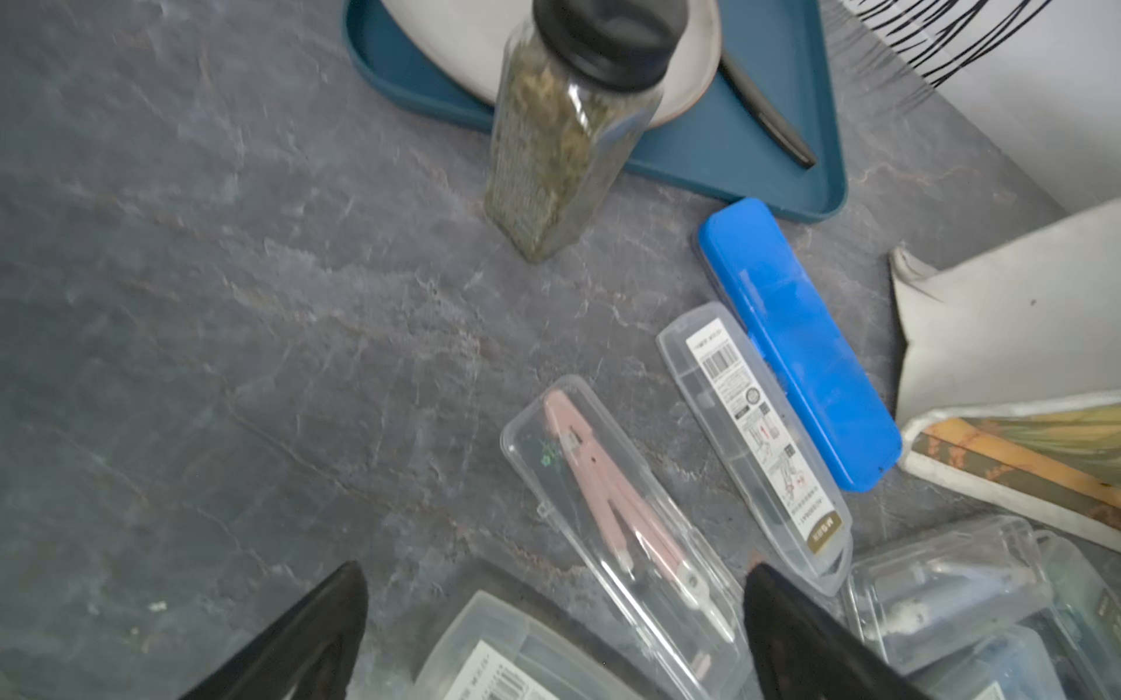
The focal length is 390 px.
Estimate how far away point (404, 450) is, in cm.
15.9
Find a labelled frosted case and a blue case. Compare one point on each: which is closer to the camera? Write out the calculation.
Labelled frosted case: pixel (749, 421), depth ≈ 19.0 cm
Blue case: pixel (756, 273), depth ≈ 21.6 cm
Depths: 19.0 < 21.6
Answer: labelled frosted case
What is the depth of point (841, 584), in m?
0.202
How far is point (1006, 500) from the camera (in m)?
0.251
